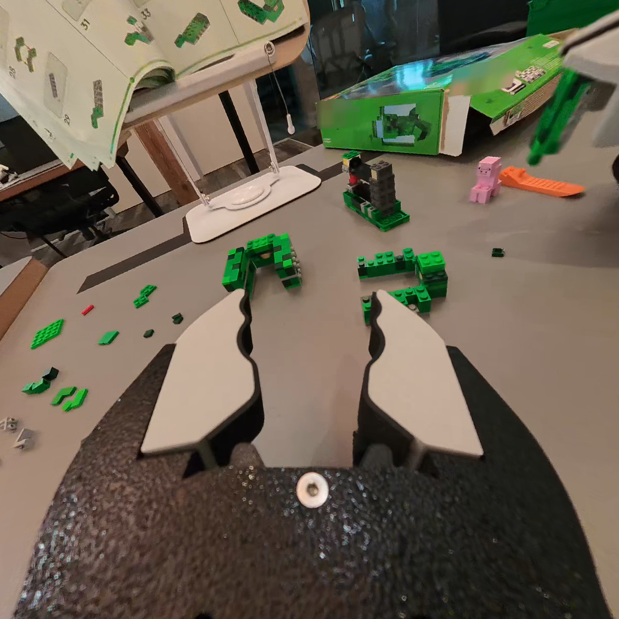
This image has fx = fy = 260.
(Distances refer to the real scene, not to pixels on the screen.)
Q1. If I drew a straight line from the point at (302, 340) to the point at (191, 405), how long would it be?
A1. Close to 14.3 centimetres.

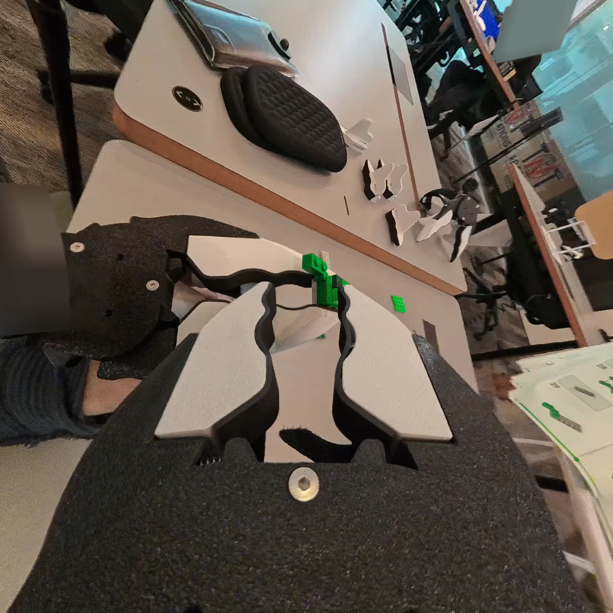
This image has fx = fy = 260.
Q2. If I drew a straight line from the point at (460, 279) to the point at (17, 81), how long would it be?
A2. Close to 147.7 centimetres.

